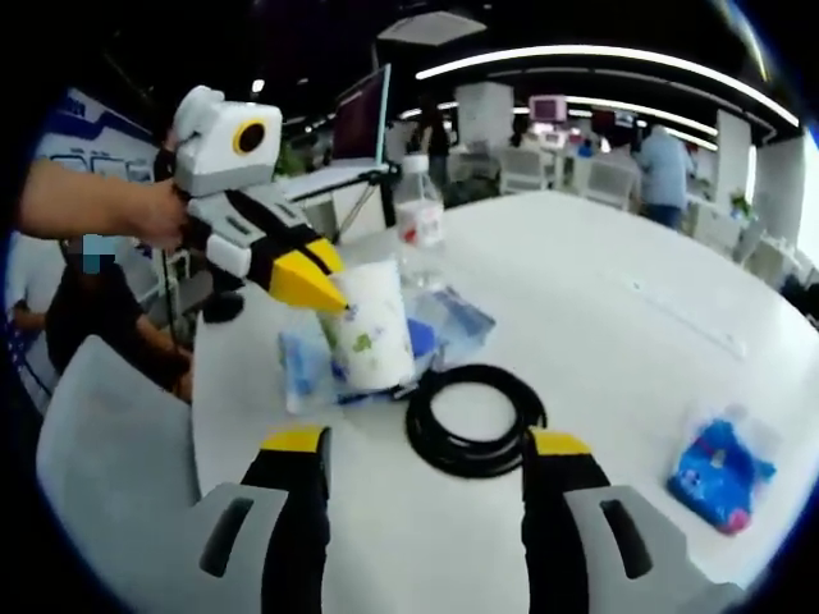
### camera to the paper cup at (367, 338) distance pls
That's 16.5 cm.

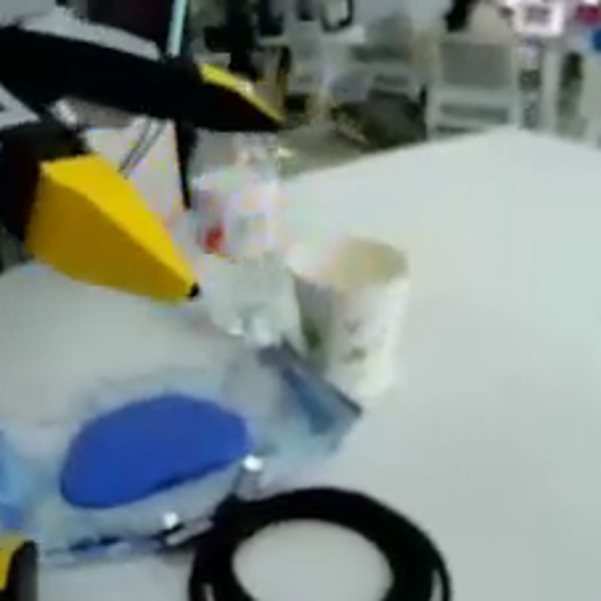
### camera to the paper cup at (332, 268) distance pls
That's 35.4 cm.

